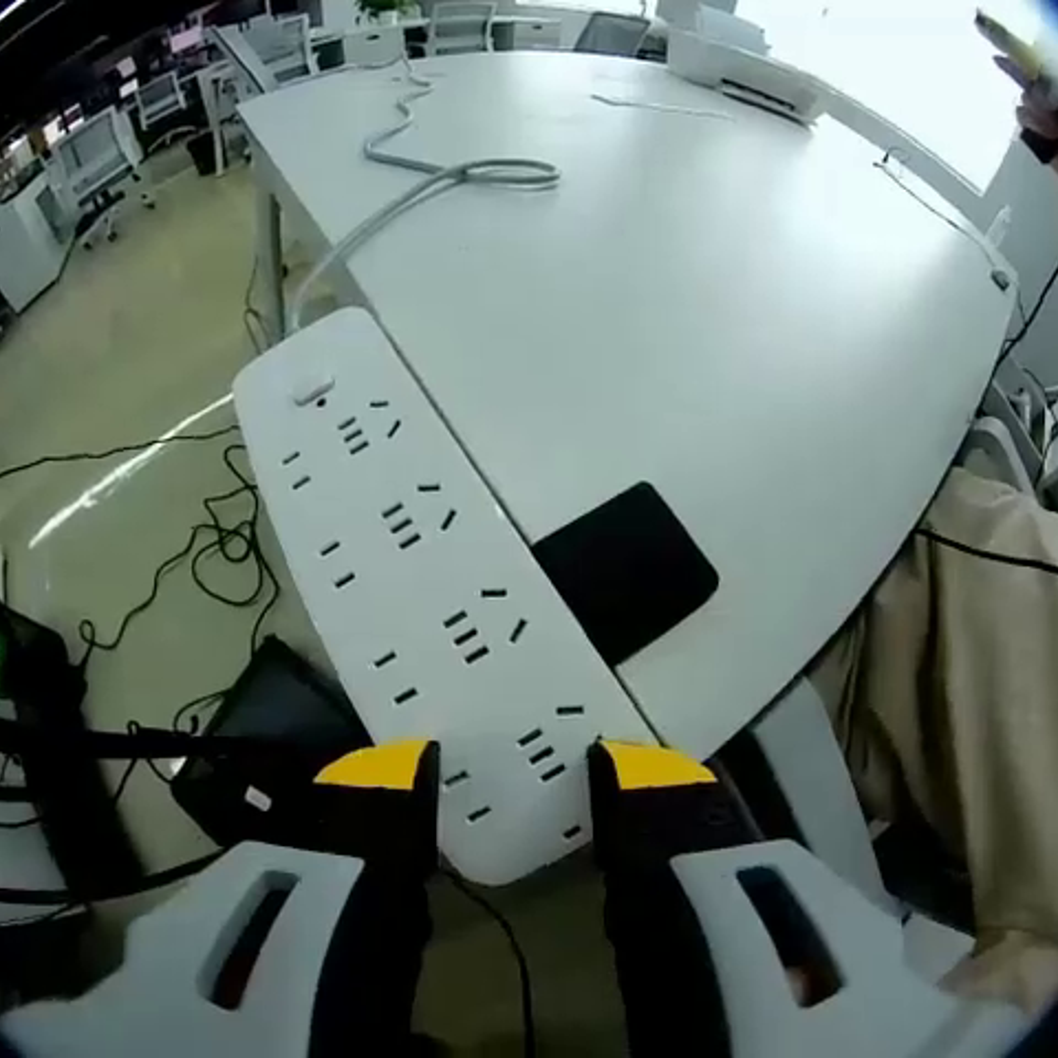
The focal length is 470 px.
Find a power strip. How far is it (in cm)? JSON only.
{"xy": [455, 644], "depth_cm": 13.4}
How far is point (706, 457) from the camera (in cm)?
17.8
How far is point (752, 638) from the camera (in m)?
0.149
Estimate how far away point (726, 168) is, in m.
0.338
